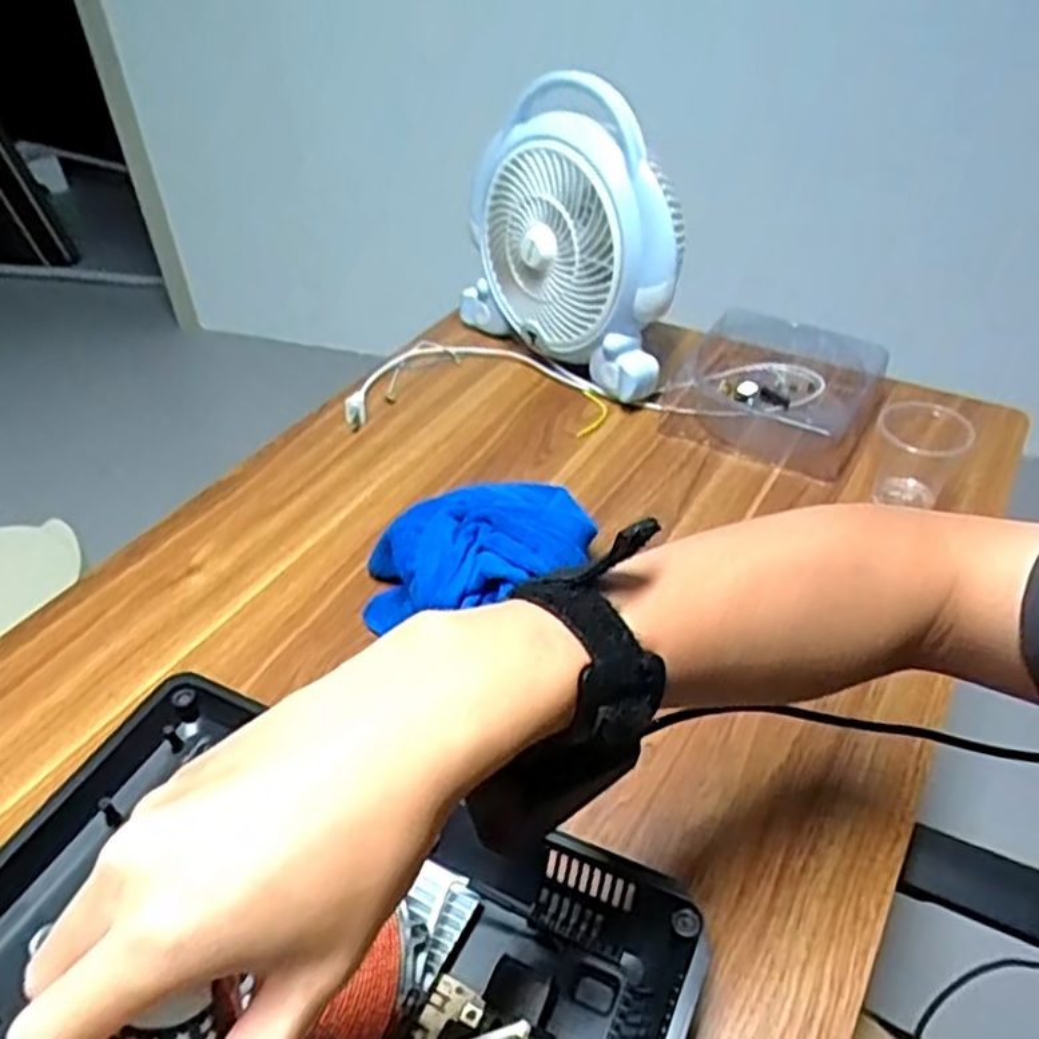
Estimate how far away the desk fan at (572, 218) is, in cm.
82.8
